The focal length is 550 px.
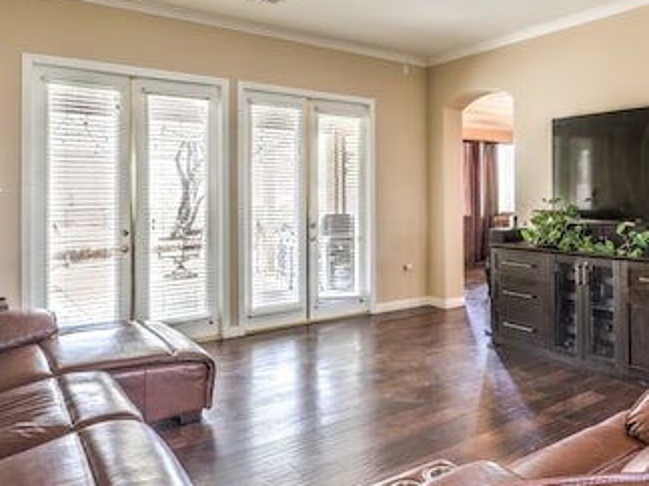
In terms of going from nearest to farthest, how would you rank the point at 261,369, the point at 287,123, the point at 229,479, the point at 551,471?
the point at 551,471 < the point at 229,479 < the point at 261,369 < the point at 287,123

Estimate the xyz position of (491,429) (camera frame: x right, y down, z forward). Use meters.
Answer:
(0.95, 1.04, 3.10)

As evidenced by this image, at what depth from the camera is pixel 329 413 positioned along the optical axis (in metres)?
3.45

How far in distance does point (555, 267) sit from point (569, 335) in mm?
545

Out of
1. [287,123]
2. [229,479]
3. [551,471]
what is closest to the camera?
[551,471]

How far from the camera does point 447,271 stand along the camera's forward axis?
254 inches

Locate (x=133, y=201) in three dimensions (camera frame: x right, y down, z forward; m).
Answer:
(-1.58, -0.37, 4.85)

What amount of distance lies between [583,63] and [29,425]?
15.7 feet

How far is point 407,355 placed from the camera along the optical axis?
461cm

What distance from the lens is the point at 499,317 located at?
15.7 feet

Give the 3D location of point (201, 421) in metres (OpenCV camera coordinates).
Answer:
(-0.69, 1.03, 3.39)

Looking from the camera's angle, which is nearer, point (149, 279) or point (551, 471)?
point (551, 471)

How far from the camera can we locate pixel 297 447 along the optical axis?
302 cm

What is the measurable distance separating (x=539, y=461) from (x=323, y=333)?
148 inches

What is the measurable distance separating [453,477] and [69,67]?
448 centimetres

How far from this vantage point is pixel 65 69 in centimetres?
457

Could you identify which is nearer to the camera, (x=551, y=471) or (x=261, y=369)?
(x=551, y=471)

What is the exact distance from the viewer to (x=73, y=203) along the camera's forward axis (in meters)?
4.63

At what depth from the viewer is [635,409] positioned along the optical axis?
197 cm

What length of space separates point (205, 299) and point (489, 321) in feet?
8.82

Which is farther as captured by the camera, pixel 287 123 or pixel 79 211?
pixel 287 123

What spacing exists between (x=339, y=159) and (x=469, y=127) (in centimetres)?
469

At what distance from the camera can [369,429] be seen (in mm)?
3188
